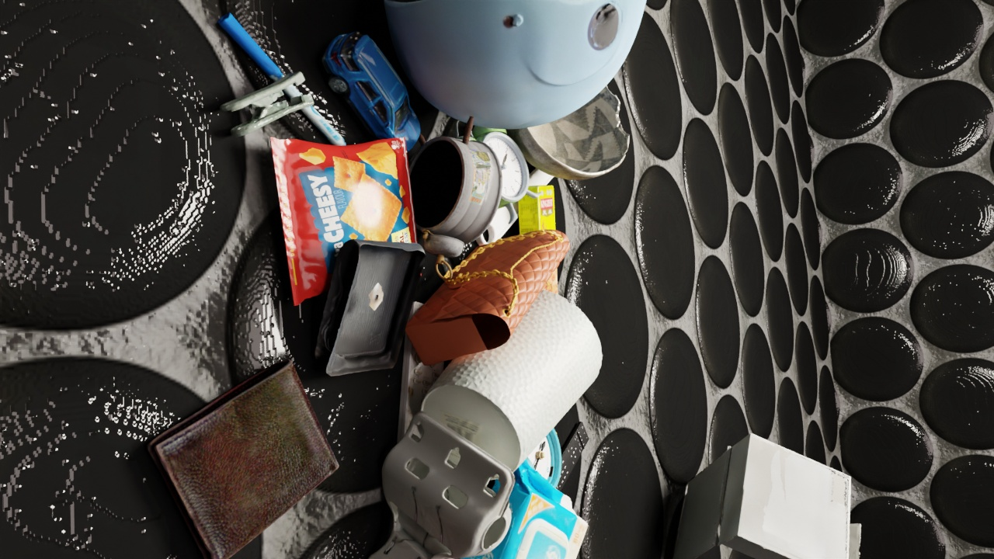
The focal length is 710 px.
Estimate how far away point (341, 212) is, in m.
0.591
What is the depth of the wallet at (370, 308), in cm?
60.7
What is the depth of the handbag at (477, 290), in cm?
69.8
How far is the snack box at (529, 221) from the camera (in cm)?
85.2
